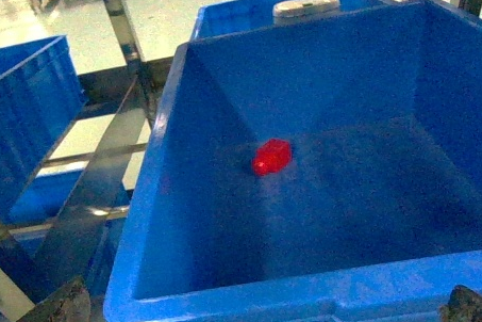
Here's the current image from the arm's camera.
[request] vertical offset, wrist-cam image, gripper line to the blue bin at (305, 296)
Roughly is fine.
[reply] Approximately 70 mm down.
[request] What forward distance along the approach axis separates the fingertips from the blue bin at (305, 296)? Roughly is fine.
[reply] Roughly 73 mm.
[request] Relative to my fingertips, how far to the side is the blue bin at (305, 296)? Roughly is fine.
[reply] Looks like 26 mm to the right.
